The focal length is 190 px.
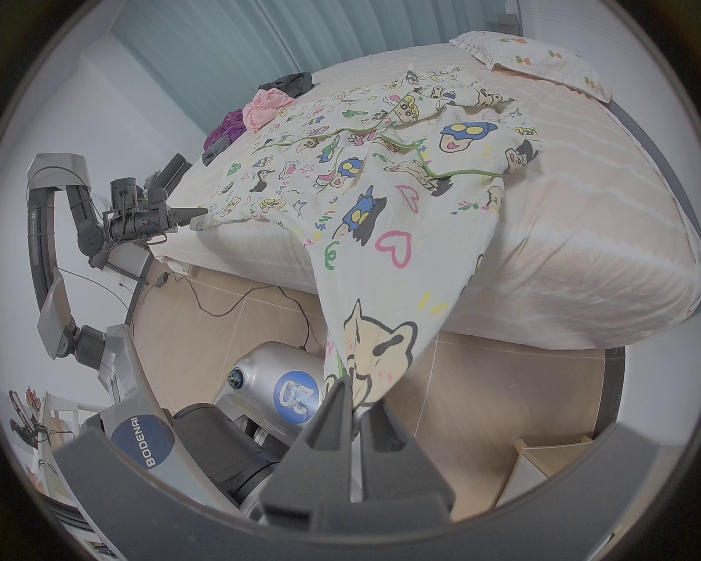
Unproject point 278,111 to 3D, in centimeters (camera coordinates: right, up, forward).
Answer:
(-22.3, 52.7, 44.6)

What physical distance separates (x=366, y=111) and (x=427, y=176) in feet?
0.866

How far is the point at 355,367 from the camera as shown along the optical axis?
0.074 m

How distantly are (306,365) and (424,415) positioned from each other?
35.1cm

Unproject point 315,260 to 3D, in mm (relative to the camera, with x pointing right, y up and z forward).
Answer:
(-25, 14, 136)

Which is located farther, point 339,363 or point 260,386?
point 260,386

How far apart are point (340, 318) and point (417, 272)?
4.6 centimetres

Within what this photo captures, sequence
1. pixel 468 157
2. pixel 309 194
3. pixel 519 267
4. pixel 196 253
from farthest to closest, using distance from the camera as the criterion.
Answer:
pixel 196 253 → pixel 309 194 → pixel 519 267 → pixel 468 157

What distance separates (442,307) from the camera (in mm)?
70

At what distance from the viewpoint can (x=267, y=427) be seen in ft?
0.974

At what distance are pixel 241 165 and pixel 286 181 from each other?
0.764 feet

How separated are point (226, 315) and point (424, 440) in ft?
3.100

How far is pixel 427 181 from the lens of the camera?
0.407 ft

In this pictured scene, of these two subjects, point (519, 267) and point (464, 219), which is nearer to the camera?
point (464, 219)

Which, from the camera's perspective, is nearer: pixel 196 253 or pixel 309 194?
pixel 309 194

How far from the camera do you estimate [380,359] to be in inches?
2.67

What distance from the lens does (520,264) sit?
0.472 feet

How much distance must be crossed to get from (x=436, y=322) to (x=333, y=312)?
56mm

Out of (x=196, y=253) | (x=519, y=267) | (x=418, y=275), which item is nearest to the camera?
(x=418, y=275)

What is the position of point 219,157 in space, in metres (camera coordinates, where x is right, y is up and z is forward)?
(-0.502, 0.473, 0.558)

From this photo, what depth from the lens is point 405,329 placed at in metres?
0.069

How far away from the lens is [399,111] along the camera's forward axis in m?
0.209

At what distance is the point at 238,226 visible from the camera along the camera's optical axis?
0.287 m
